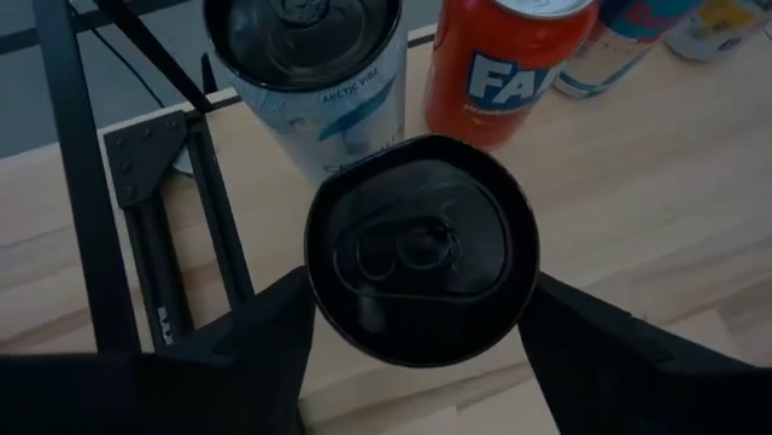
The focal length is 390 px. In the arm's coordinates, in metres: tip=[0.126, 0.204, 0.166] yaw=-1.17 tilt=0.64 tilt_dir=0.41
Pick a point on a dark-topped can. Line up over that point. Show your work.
Dark-topped can: at (420, 262)
Spot straight below the gripper: (424, 289)
Gap right in the picture ≈ -0.003 m
Gap up in the picture ≈ 0.004 m
Picture right, in the arm's axes = (cos(yaw), sin(yaw)) = (cos(-1.17), sin(-1.17)) = (0.390, -0.921)
Picture up, in the arm's axes = (-sin(yaw), cos(yaw)) = (0.921, 0.390)
Move = gap right · picture right + gap up · picture up = -0.003 · (0.390, -0.921) + 0.004 · (0.921, 0.390) = (0.003, 0.004) m
Goal = tip + move = (0.126, 0.204) + (0.003, 0.004) = (0.129, 0.208) m
Distance to move = √(0.003² + 0.004²) = 0.005 m
Already lined up (within 0.02 m)? 0.005 < 0.02, so yes
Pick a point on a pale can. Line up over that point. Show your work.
Pale can: at (316, 67)
Spot straight below the gripper: (424, 289)
Gap right in the picture ≈ -0.030 m
Gap up in the picture ≈ 0.056 m
Picture right, in the arm's axes = (cos(yaw), sin(yaw)) = (cos(-1.17), sin(-1.17)) = (0.390, -0.921)
Picture up, in the arm's axes = (-sin(yaw), cos(yaw)) = (0.921, 0.390)
Move = gap right · picture right + gap up · picture up = -0.030 · (0.390, -0.921) + 0.056 · (0.921, 0.390) = (0.040, 0.049) m
Goal = tip + move = (0.126, 0.204) + (0.040, 0.049) = (0.166, 0.253) m
Distance to move = √(0.040² + 0.049²) = 0.063 m
Already lined up (within 0.02 m)? 0.063 ≥ 0.02, so no
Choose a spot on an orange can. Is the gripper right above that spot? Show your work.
Orange can: at (504, 63)
Spot straight below the gripper: (424, 289)
Gap right in the picture ≈ 0.038 m
Gap up in the picture ≈ 0.097 m
Picture right, in the arm's axes = (cos(yaw), sin(yaw)) = (cos(-1.17), sin(-1.17)) = (0.390, -0.921)
Picture up, in the arm's axes = (-sin(yaw), cos(yaw)) = (0.921, 0.390)
Move = gap right · picture right + gap up · picture up = 0.038 · (0.390, -0.921) + 0.097 · (0.921, 0.390) = (0.104, 0.003) m
Goal = tip + move = (0.126, 0.204) + (0.104, 0.003) = (0.230, 0.207) m
Distance to move = √(0.104² + 0.003²) = 0.104 m
Lined up (within 0.02 m)? 0.104 ≥ 0.02, so no
